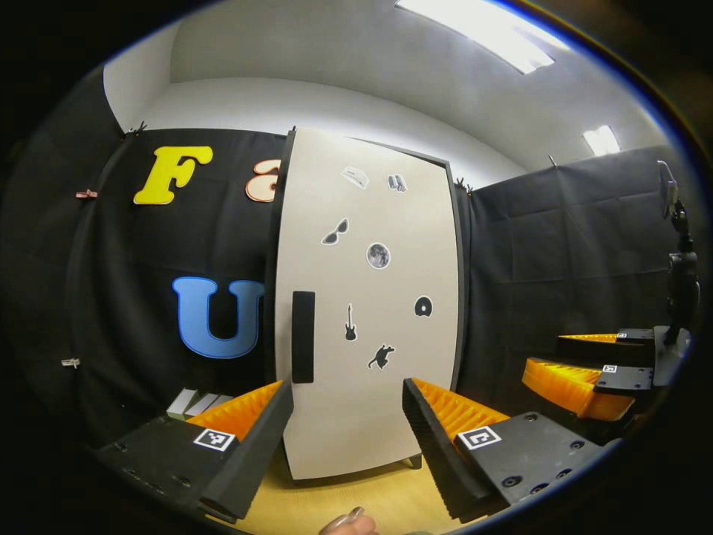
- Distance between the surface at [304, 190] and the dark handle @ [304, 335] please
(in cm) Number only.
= 28.5
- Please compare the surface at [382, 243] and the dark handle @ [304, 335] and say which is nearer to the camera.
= dark handle @ [304, 335]
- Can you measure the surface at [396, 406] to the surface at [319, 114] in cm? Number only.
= 136.4
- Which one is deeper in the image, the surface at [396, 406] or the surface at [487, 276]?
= surface at [487, 276]
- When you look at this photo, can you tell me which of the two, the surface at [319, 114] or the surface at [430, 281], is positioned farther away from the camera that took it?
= surface at [319, 114]
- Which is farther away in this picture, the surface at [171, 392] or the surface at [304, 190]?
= surface at [171, 392]
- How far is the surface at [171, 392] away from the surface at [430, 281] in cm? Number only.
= 92.6
